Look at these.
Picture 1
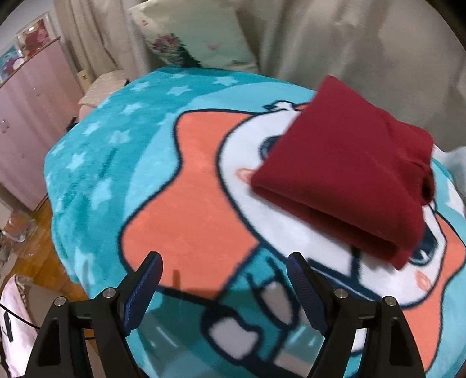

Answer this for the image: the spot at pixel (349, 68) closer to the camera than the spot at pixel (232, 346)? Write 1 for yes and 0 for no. 0
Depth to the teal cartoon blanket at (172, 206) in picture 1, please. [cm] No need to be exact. 20
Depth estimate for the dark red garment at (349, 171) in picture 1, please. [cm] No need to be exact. 14
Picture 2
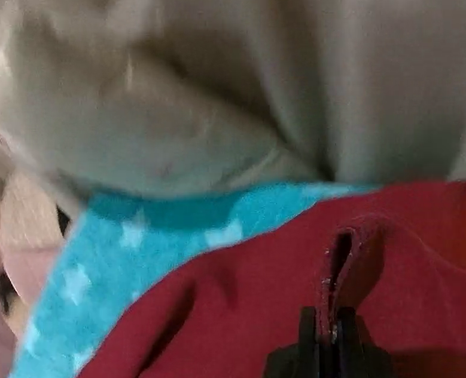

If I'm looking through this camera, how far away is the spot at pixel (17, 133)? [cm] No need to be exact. 30
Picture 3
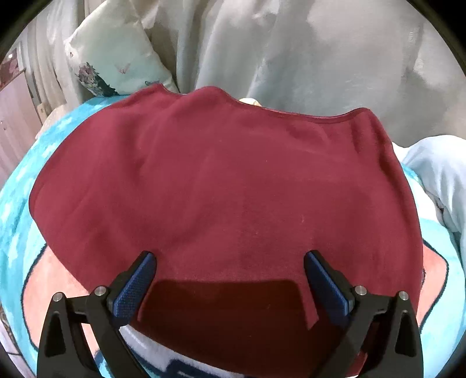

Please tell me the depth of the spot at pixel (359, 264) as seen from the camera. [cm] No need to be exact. 10
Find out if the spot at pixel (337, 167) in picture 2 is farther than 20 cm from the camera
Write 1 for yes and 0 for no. 1
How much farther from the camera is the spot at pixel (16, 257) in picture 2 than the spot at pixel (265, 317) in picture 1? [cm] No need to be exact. 96
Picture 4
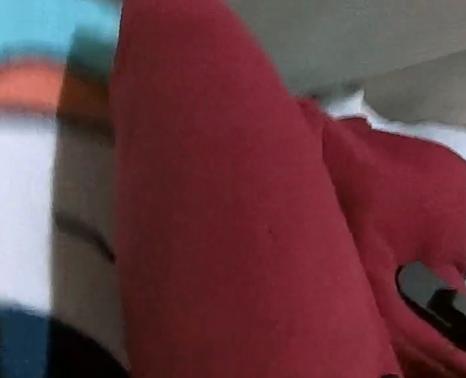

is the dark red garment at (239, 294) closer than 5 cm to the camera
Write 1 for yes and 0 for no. 0
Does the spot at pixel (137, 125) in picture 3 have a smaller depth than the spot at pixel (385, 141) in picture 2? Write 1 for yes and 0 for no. 1
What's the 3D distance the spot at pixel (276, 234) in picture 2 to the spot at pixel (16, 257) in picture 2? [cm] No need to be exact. 112
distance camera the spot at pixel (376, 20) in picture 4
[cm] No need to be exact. 28
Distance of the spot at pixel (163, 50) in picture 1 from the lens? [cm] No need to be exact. 40
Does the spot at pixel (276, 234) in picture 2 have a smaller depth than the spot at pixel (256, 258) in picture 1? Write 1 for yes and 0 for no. 0
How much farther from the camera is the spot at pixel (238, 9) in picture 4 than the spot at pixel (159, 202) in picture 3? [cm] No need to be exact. 17
